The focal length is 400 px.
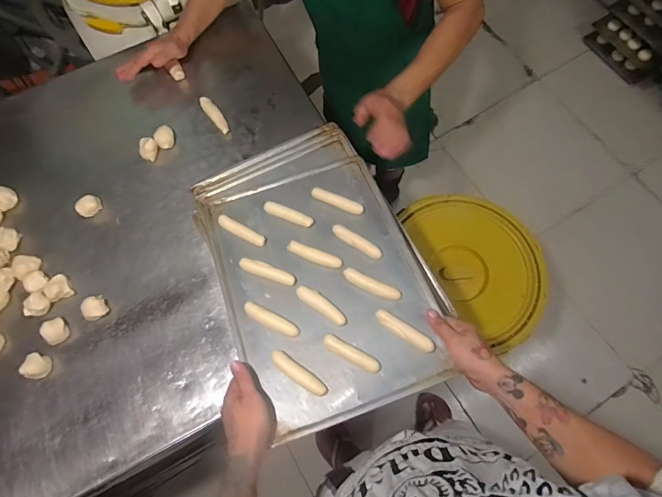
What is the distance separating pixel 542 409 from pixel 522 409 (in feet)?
0.09

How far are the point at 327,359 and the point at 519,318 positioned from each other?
61.9cm

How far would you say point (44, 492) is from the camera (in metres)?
0.66

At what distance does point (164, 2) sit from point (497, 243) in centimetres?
100.6

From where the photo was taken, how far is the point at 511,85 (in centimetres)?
182.4

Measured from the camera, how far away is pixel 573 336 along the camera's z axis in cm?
151.4

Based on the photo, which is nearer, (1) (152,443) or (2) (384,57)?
(1) (152,443)

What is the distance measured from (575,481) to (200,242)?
2.273ft

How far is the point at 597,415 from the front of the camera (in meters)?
1.42

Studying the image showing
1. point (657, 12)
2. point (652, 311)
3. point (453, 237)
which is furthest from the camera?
point (657, 12)

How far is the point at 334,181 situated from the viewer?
2.591ft

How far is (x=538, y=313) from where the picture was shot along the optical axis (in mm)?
1028

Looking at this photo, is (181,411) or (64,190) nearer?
(181,411)

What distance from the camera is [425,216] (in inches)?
43.33

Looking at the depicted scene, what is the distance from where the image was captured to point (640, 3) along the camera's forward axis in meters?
1.68

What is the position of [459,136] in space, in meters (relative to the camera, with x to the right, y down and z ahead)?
(0.542, -0.473, 1.710)

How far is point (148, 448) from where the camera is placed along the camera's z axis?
2.234 ft

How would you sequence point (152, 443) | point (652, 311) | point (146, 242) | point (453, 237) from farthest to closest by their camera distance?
point (652, 311) → point (453, 237) → point (146, 242) → point (152, 443)

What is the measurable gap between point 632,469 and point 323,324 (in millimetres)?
422

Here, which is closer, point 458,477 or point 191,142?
point 458,477

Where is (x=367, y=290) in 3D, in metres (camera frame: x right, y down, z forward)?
(0.061, 0.070, 0.677)

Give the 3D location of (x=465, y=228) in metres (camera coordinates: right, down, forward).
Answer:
(0.363, -0.055, 1.094)

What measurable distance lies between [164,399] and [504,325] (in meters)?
0.80
